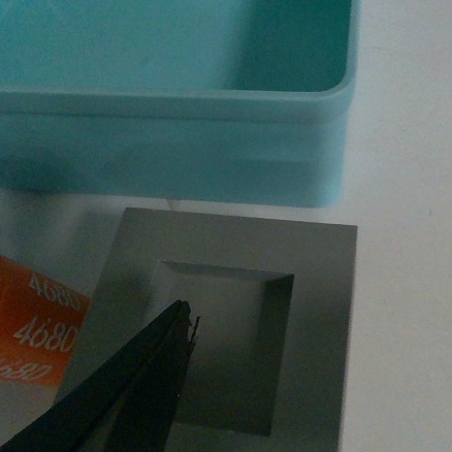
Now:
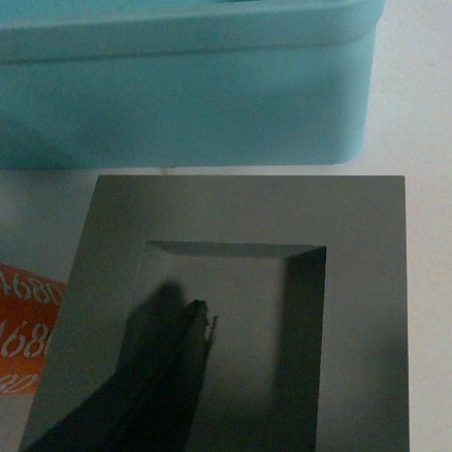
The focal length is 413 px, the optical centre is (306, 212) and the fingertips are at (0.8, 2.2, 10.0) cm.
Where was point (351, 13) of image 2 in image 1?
[326, 105]
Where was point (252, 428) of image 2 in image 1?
[226, 408]
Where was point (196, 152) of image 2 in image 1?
[198, 189]
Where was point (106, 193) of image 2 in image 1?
[130, 222]
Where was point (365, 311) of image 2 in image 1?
[318, 326]
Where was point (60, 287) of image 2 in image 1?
[77, 295]
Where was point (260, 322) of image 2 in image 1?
[240, 329]
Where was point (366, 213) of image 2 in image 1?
[324, 251]
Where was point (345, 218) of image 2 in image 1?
[308, 254]
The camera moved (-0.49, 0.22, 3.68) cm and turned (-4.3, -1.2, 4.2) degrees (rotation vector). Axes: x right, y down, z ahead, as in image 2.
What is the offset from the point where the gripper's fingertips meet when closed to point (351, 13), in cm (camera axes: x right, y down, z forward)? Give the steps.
In image 1: (326, 105)
Lens distortion: small
With the camera's turn undone = (326, 105) rotated by (4.3, 1.2, -4.2) degrees = (326, 70)
Disparity in y = 70 - 13 = 57 px
Pixels from centre = 70 - 212 = -142 px
Depth = (focal length × move down - pixels from centre × move ahead) / disparity = (413 × 0.22 - (-142) × 3.68) / 57 = (90.86 - (-522.56)) / 57 = 613.42 / 57 = 10.8 cm
Right of the camera = (x - centre x) × depth / focal length = (351 - 306) × 10.8 / 413 = 1.2 cm
Down from the camera = (y - centre y) × depth / focal length = (13 - 212) × 10.8 / 413 = -5.2 cm
From the fingertips = (right, down, depth) - fingertips = (1.2, -5.2, 10.8) - (0.8, 2.2, 10.0) = (0.4, -7.4, 0.8) cm
Between the fingers? no
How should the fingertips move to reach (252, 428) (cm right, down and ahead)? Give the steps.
In image 1: (226, 408)
Lens distortion: small
With the camera's turn undone = (226, 408) rotated by (4.3, 1.2, -4.2) degrees = (250, 375)
Disparity in y = 375 - 428 = -53 px
Pixels from centre = 375 - 212 = 163 px
Depth = (focal length × move down - pixels from centre × move ahead) / disparity = (413 × 0.22 - 163 × 3.68) / (-53) = (90.86 - 599.84) / (-53) = -508.98 / (-53) = 9.6 cm
Right of the camera = (x - centre x) × depth / focal length = (252 - 306) × 9.6 / 413 = -1.3 cm
Down from the camera = (y - centre y) × depth / focal length = (428 - 212) × 9.6 / 413 = 5.0 cm
From the fingertips = (right, down, depth) - fingertips = (-1.3, 5.0, 9.6) - (0.8, 2.2, 10.0) = (-2.1, 2.8, -0.4) cm
Between the fingers? no
